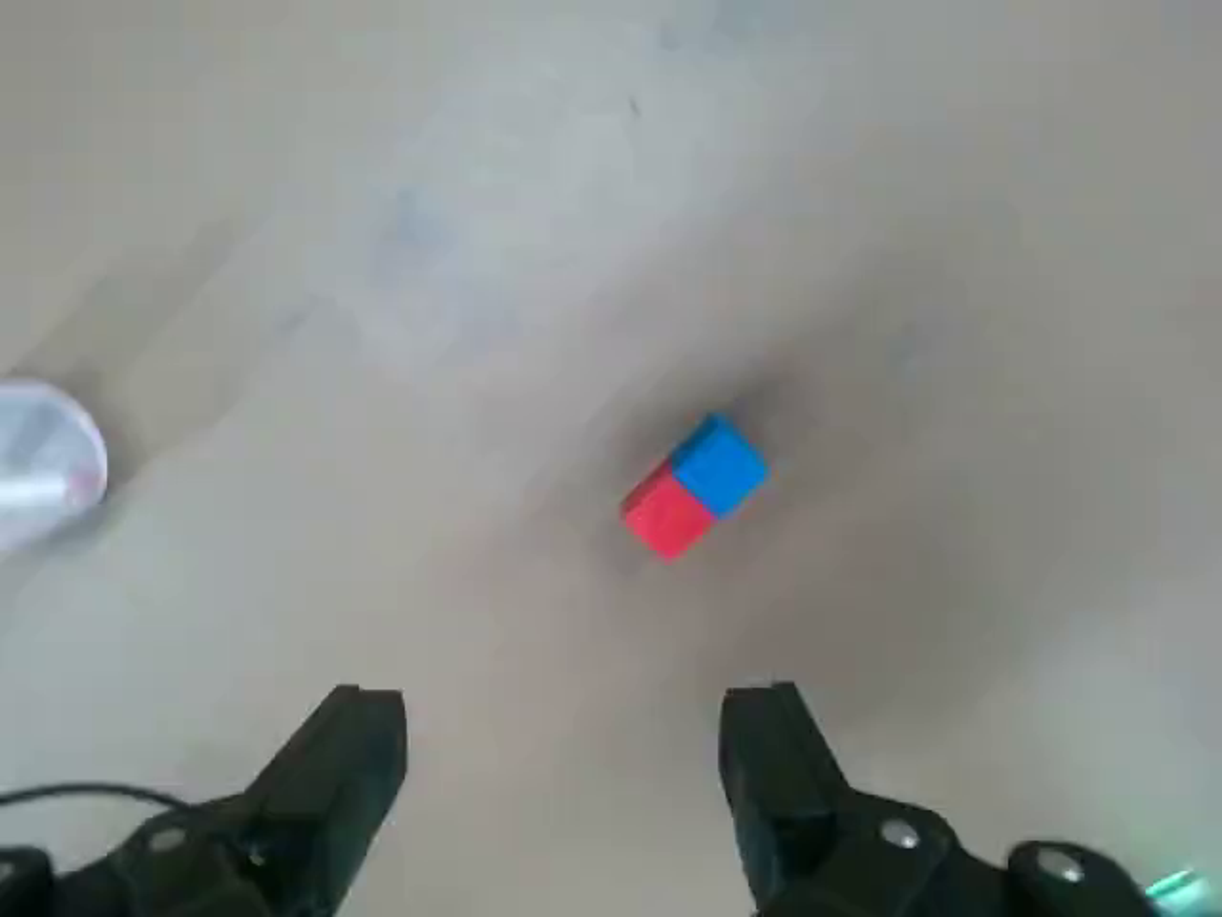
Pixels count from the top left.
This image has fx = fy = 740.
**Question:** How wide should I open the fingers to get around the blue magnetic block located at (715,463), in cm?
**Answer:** 4.2 centimetres

